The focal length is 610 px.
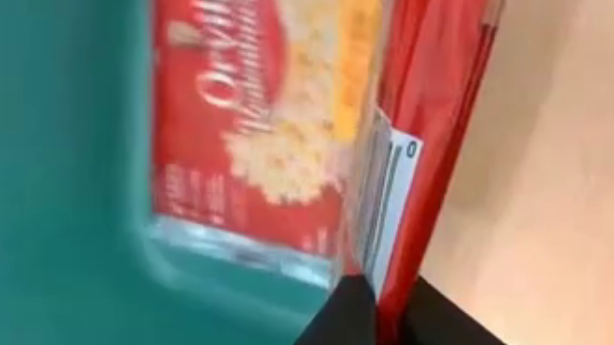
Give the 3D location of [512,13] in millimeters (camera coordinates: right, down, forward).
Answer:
(81, -63, 240)

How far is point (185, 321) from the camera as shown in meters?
0.30

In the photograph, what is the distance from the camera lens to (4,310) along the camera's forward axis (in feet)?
0.88

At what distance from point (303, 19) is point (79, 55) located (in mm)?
105

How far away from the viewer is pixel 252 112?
0.917 ft

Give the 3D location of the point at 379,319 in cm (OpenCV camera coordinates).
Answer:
(1.1, 2.2, 8.7)

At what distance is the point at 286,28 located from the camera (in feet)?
0.86

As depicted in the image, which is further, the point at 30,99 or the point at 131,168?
the point at 131,168

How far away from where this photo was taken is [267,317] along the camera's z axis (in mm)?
308

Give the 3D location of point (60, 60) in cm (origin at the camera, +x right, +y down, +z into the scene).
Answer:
(-10.8, -4.9, 27.3)

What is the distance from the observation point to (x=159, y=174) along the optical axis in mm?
313

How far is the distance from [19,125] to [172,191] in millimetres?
79

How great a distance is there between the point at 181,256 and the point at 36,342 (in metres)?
0.08

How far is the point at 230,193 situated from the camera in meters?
0.30

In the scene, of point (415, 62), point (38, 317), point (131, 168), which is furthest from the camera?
point (131, 168)

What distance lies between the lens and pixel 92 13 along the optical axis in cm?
28.0

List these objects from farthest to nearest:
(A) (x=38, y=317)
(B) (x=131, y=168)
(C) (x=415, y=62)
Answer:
(B) (x=131, y=168) > (A) (x=38, y=317) > (C) (x=415, y=62)

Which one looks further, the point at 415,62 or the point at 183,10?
the point at 183,10

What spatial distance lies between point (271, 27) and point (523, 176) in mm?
125

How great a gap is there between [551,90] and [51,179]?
225 millimetres

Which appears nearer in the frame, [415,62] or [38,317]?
[415,62]

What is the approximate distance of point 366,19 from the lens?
0.25 metres

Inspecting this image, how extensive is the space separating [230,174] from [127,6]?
0.09 m
